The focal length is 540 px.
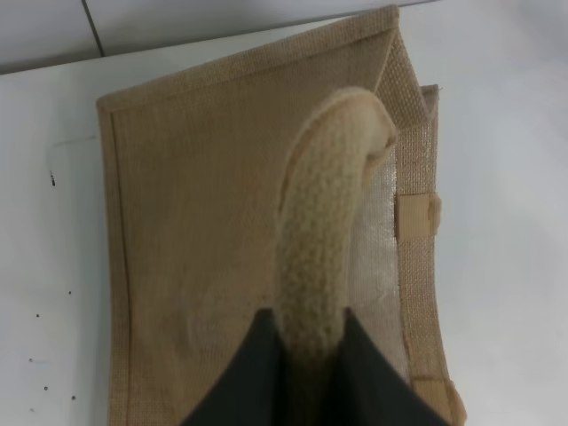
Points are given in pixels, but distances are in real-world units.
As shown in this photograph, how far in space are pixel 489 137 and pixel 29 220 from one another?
1.011ft

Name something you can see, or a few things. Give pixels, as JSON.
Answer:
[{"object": "bag", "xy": [204, 231]}]

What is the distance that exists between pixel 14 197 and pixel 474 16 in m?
0.335

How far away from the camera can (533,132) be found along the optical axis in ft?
1.210

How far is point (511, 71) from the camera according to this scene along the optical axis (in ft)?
1.232

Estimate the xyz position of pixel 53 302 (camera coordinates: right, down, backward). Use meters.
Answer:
(-0.150, 0.054, -0.346)

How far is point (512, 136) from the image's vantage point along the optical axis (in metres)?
0.366

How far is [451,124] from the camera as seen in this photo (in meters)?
0.361

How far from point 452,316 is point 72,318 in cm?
24.0

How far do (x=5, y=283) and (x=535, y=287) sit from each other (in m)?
0.339

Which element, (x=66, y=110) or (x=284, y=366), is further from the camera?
(x=66, y=110)

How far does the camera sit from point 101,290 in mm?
347

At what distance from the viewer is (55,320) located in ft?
1.130

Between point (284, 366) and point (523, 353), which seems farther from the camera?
point (523, 353)

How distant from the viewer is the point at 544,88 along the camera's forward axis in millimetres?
376

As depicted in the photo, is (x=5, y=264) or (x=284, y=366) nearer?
(x=284, y=366)

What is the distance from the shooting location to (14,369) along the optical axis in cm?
33.9

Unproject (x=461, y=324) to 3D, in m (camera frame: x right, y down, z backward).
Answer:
(0.108, 0.067, -0.339)
